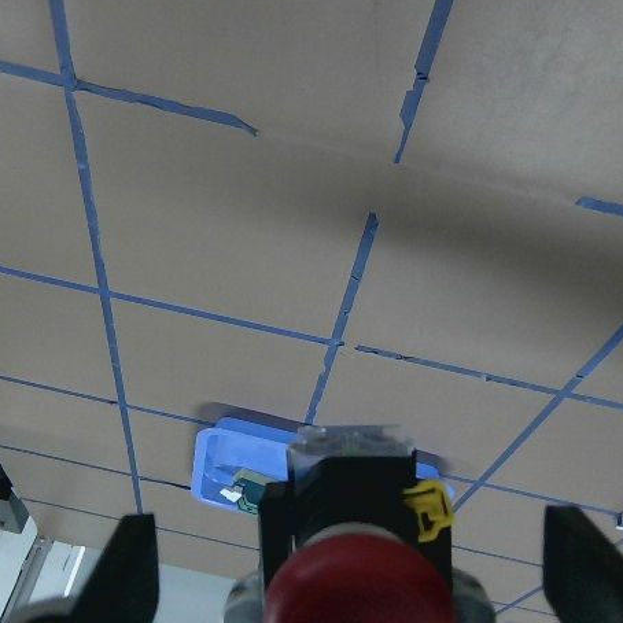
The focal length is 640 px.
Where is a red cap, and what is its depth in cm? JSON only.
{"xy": [365, 578], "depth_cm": 12.5}
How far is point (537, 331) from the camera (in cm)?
58.0
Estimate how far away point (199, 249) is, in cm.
56.9
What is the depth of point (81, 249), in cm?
59.7
